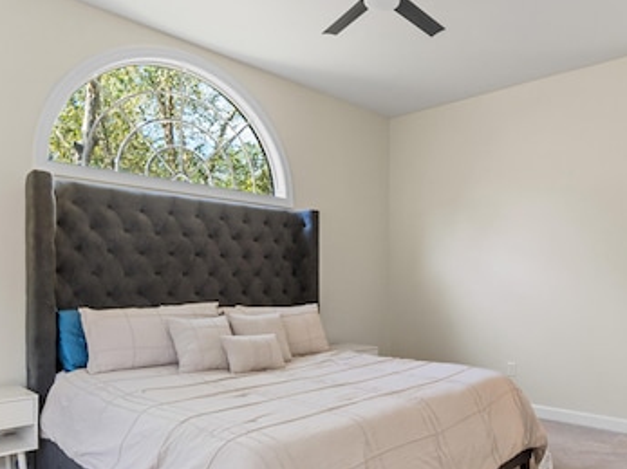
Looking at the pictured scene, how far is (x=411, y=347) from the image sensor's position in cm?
528

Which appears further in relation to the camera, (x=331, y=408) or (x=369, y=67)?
(x=369, y=67)

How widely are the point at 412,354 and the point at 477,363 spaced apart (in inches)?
31.6

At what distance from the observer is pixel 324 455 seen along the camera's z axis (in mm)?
1876

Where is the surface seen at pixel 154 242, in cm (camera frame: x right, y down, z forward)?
(-107, 8, 389)

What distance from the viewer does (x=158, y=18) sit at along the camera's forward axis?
12.9 feet

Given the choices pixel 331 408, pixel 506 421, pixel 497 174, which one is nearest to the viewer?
pixel 331 408

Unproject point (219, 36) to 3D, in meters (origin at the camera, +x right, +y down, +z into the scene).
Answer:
(-0.63, -1.41, 4.13)

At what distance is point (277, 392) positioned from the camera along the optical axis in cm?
257

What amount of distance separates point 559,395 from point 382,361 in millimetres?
1793

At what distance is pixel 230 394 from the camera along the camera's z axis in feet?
8.37

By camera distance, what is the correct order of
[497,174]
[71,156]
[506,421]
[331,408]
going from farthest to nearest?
[497,174] > [71,156] > [506,421] > [331,408]

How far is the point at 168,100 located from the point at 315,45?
118 centimetres

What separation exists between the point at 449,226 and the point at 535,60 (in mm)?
1696

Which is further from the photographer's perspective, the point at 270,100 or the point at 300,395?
the point at 270,100

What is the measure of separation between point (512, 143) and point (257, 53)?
2287 millimetres

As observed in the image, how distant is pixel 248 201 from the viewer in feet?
14.9

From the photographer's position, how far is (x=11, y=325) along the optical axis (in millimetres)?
3398

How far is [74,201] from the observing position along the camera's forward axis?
3589 millimetres

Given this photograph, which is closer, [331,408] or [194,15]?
[331,408]

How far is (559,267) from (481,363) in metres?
1.19

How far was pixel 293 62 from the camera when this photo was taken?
14.7 feet

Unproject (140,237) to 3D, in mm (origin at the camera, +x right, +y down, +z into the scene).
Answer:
(-1144, 45, 3833)
